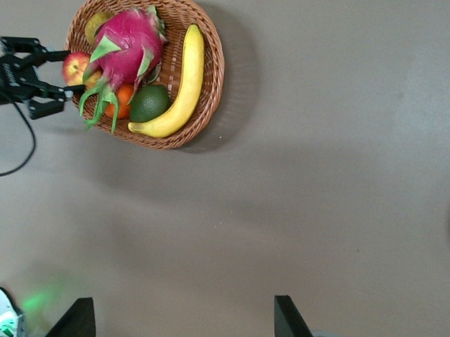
Suppose the picture is rotated 180 degrees. Which side of the gripper would the orange fruit at (125,92) then be on, right or left?
Answer: right
From the camera's perspective, if the gripper moves sideways to knock the orange fruit at (125,92) aside, is the gripper side farthest from the orange fruit at (125,92) its right or left?
Answer: right
